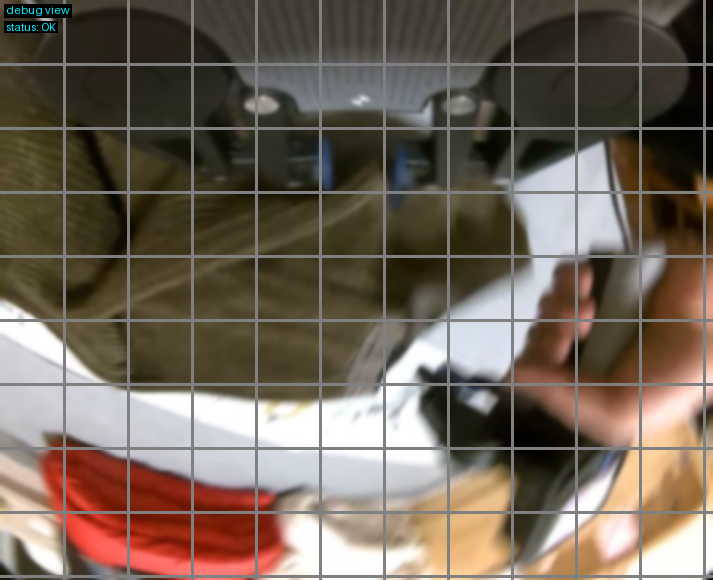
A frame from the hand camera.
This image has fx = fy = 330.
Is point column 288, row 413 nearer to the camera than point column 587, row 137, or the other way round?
Point column 587, row 137.
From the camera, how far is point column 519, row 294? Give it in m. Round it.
0.42 m.
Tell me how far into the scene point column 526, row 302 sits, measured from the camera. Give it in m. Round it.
0.44 m.
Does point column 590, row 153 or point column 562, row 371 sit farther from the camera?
Point column 590, row 153.
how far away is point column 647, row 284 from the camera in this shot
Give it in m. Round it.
0.12 m.
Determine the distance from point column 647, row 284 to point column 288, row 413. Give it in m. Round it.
0.48 m.
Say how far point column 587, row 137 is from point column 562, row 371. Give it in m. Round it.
0.12 m.
